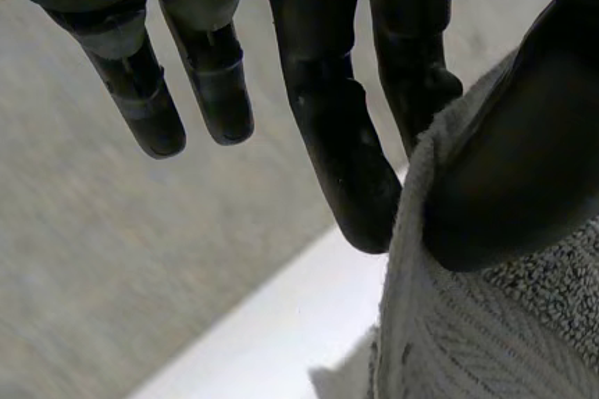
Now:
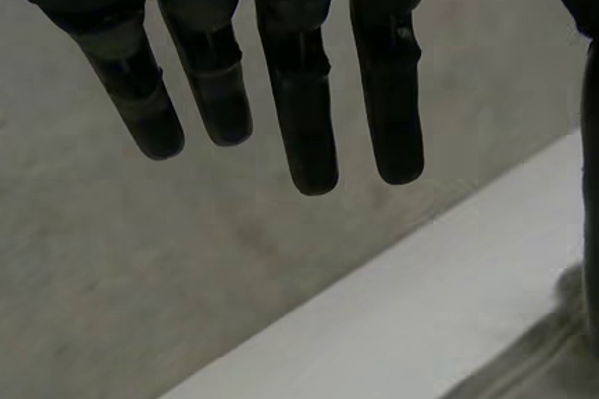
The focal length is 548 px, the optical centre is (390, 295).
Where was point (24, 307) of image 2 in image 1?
[194, 177]
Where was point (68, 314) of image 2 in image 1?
[228, 181]
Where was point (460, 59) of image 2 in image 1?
out of view
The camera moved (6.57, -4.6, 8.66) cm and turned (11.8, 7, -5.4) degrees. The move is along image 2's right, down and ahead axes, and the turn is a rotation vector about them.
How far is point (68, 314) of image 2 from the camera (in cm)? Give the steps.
Match in image 1: (228, 181)
Lens distortion: small
With the camera's turn undone = (228, 181) rotated by (-11.8, -7, 5.4) degrees = (164, 275)
Parallax in x = 164 - 68 = 96 px
Pixels from centre = 164 - 390 = -226 px
Depth = (focal length * move right - pixels from centre * move ahead) / parallax = (548 * 6.57 - (-226) * 8.66) / 96 = (3600.36 - (-1957.16)) / 96 = 5557.52 / 96 = 57.9 cm
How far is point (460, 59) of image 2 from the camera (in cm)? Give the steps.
Match in image 1: out of view, so can't triangulate
Estimated depth: about 80.1 cm
